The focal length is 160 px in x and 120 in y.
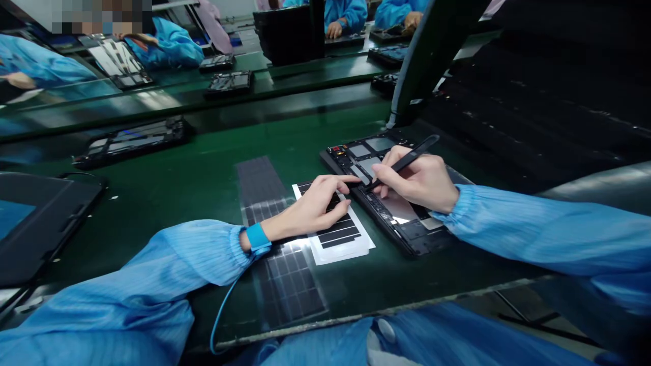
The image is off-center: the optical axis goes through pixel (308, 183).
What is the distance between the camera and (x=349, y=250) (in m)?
0.201

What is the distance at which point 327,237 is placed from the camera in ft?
0.697

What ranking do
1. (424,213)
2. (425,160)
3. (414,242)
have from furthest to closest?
(424,213) → (414,242) → (425,160)

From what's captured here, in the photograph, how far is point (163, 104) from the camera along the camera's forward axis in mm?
797

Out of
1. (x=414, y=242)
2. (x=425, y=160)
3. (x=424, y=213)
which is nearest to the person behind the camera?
(x=425, y=160)

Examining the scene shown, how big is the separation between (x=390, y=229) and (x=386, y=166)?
10.2 centimetres

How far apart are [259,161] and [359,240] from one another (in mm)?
259

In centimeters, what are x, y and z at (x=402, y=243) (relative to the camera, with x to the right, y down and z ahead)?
(10.9, 9.2, 18.3)

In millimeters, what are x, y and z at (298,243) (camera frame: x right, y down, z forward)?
(-14, 110, 218)

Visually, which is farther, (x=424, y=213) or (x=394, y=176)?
(x=424, y=213)

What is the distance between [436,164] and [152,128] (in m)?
0.646

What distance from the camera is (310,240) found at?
214 millimetres

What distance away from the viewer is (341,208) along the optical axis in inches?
7.83

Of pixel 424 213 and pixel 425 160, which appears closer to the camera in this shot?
pixel 425 160

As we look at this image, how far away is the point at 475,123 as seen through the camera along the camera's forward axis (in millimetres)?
240

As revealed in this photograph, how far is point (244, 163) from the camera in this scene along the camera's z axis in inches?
12.83

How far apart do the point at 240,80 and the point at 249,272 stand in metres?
0.801

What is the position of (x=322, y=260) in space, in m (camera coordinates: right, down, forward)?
(0.017, 0.127, 0.196)

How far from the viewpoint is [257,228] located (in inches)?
7.91

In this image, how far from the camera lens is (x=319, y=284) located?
186mm

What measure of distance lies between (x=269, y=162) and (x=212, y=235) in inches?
7.75

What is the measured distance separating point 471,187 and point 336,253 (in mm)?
181
